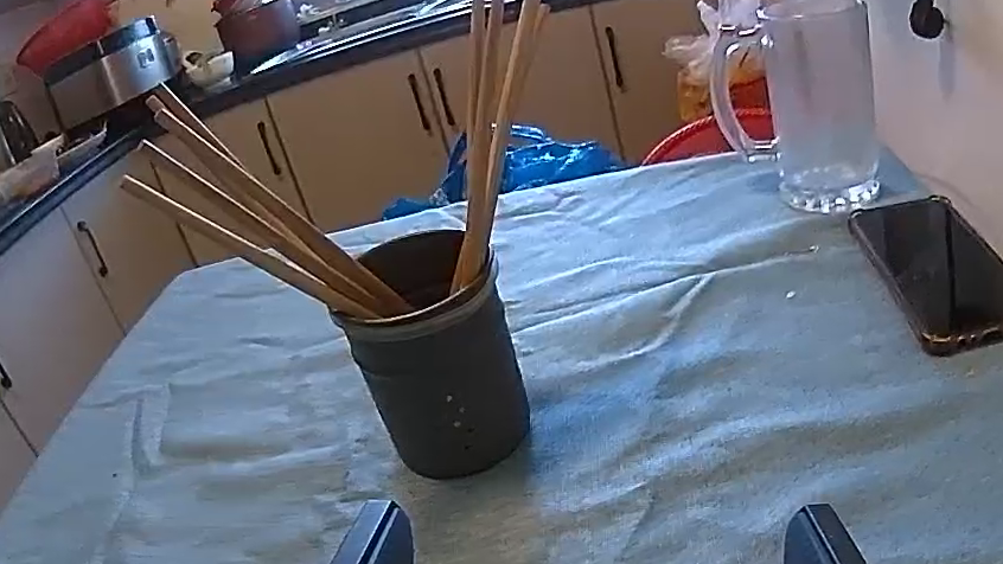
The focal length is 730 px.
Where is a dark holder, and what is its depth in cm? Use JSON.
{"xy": [441, 375], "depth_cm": 32.3}
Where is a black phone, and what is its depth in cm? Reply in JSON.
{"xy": [962, 300], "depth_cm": 38.3}
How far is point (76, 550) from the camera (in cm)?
34.8
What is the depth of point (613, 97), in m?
1.49
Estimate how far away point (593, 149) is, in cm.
85.9
